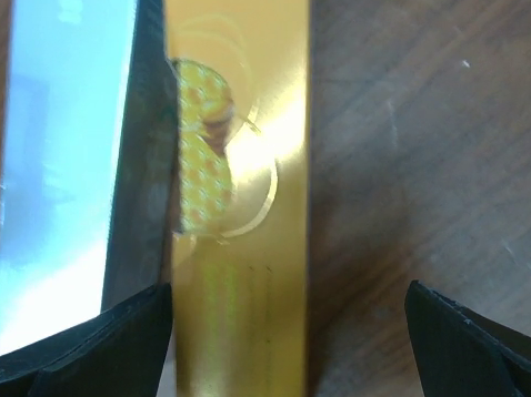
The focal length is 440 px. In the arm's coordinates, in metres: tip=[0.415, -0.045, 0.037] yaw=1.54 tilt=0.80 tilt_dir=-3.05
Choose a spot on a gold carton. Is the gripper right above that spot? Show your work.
Gold carton: at (241, 246)
Where the gripper would land: (288, 293)
Offset right in the picture ≈ -0.010 m
Offset up in the picture ≈ 0.019 m
Picture right, in the arm's axes = (cos(yaw), sin(yaw)) = (cos(1.54), sin(1.54)) = (0.031, 1.000)
Picture up, in the arm's axes = (-sin(yaw), cos(yaw)) = (-1.000, 0.031)
Move = offset right × picture right + offset up × picture up = -0.010 × (0.031, 1.000) + 0.019 × (-1.000, 0.031) = (-0.019, -0.009) m
Goal = tip + move = (0.415, -0.045) + (-0.019, -0.009) = (0.396, -0.054) m
Length of the move = √((-0.019)² + (-0.009)²) = 0.021 m
Lined up (within 0.02 m)? 0.021 ≥ 0.02, so no
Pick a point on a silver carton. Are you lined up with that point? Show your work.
Silver carton: at (62, 156)
Where the gripper would land: (288, 293)
Offset right in the picture ≈ -0.065 m
Offset up in the picture ≈ 0.045 m
Picture right, in the arm's axes = (cos(yaw), sin(yaw)) = (cos(1.54), sin(1.54)) = (0.031, 1.000)
Picture up, in the arm's axes = (-sin(yaw), cos(yaw)) = (-1.000, 0.031)
Move = offset right × picture right + offset up × picture up = -0.065 × (0.031, 1.000) + 0.045 × (-1.000, 0.031) = (-0.047, -0.064) m
Goal = tip + move = (0.415, -0.045) + (-0.047, -0.064) = (0.368, -0.109) m
Length of the move = √((-0.047)² + (-0.064)²) = 0.079 m
Lined up (within 0.02 m)? 0.079 ≥ 0.02, so no
